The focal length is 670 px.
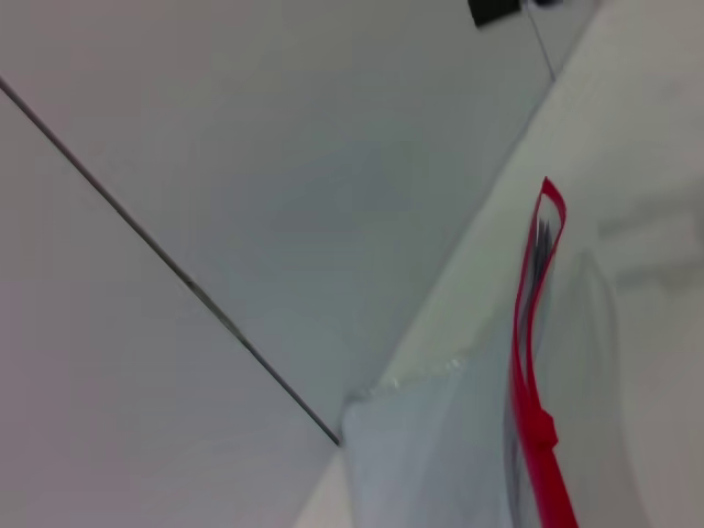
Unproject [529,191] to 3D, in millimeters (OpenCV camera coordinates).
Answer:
(149, -61, 543)

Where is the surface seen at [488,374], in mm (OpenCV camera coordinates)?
(95, 71, 441)

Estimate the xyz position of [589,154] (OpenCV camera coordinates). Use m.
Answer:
(0.193, -0.089, 0.533)

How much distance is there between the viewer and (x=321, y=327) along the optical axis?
430 mm

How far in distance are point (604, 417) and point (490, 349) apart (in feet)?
0.317

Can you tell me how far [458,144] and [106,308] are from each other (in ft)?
0.994

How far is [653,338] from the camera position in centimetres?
39.2

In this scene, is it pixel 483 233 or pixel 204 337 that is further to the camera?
pixel 483 233

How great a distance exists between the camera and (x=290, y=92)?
396mm

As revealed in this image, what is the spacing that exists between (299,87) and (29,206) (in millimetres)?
172

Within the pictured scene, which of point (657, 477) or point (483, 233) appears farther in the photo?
point (483, 233)

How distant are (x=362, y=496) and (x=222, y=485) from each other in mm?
95

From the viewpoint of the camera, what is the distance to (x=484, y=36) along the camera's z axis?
20.93 inches

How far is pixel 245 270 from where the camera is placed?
38.4cm

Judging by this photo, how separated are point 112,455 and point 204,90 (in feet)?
0.631

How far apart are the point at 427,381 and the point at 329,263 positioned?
0.111 metres

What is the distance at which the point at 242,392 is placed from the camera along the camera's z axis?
0.389 metres

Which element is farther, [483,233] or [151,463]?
[483,233]

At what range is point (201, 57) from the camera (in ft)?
1.155

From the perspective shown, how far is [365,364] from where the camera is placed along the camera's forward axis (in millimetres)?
463

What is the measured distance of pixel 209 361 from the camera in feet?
1.218
